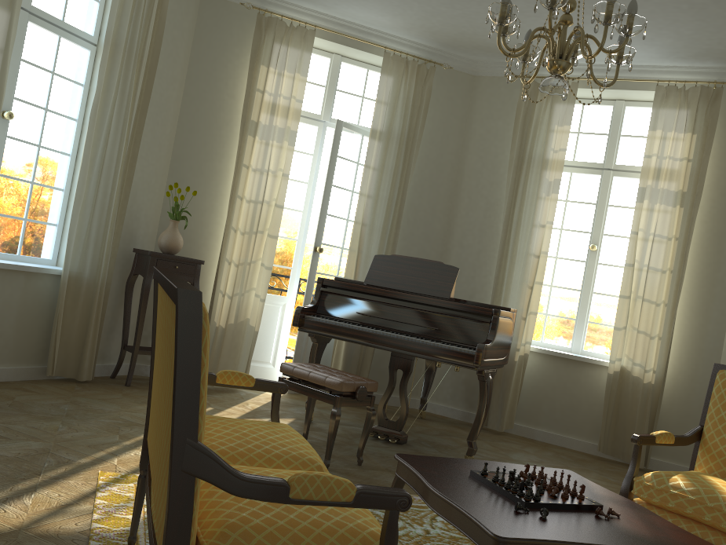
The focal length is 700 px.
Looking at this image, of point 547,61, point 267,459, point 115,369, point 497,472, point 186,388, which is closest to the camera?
point 186,388

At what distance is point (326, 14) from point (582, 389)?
425cm

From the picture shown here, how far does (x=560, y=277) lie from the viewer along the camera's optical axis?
22.7 feet

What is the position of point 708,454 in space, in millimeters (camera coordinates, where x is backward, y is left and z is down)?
(-3377, -1693, 891)

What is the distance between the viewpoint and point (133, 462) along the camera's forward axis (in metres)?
3.76

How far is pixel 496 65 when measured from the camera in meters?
7.03

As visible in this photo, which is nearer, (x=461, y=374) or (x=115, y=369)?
(x=115, y=369)

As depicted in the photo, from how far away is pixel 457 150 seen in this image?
7170 mm

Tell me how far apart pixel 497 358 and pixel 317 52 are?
3727 millimetres

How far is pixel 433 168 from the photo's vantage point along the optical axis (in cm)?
710

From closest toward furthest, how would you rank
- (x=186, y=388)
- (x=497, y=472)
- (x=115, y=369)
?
(x=186, y=388), (x=497, y=472), (x=115, y=369)

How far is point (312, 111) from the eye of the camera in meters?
7.00

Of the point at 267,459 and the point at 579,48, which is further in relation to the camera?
the point at 579,48

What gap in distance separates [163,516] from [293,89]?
5.32 metres

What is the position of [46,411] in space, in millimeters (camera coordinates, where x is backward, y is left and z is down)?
(-4504, 2031, 890)

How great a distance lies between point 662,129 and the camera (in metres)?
6.18

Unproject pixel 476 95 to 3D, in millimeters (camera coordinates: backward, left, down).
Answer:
(-7172, -1167, -1826)

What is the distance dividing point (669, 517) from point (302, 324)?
3021 mm

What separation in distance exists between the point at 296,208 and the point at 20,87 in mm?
2669

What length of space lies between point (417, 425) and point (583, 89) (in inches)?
141

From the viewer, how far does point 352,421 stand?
19.4 ft

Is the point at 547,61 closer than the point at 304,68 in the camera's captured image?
Yes

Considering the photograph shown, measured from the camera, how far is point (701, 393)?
600 cm
